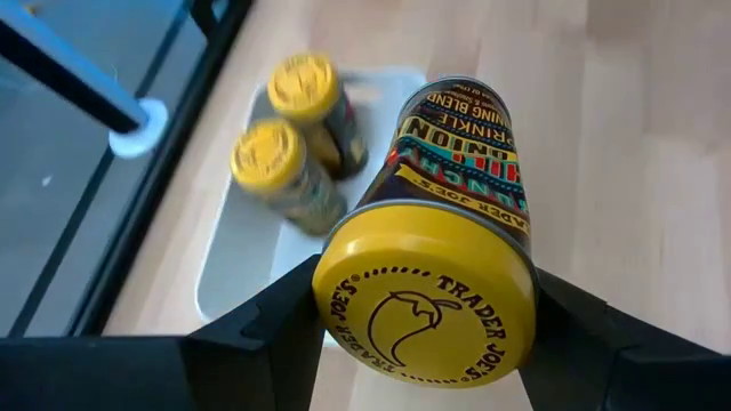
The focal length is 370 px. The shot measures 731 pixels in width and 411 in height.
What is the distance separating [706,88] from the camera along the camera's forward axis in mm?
300

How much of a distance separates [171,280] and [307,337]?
311 mm

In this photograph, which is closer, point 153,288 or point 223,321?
point 223,321

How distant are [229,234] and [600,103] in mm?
323

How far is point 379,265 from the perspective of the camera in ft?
0.225

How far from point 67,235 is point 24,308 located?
29.3 cm

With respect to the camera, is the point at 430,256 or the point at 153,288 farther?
the point at 153,288

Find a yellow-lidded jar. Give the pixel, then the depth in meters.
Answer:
(440,247), 0.065 meters

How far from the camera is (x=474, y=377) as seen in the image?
0.080 metres

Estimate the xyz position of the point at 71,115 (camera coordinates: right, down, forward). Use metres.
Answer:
(-1.450, -0.456, 1.784)

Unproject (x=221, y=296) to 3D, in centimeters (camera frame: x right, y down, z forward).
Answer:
(-10.3, 6.0, 25.6)

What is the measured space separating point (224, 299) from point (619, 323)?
0.804ft

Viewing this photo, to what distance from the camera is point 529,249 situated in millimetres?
78

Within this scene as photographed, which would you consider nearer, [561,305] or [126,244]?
[561,305]

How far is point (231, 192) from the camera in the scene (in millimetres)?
269

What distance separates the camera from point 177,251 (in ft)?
1.148

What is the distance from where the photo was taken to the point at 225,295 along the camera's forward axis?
0.261 m

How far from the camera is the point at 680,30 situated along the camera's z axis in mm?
325
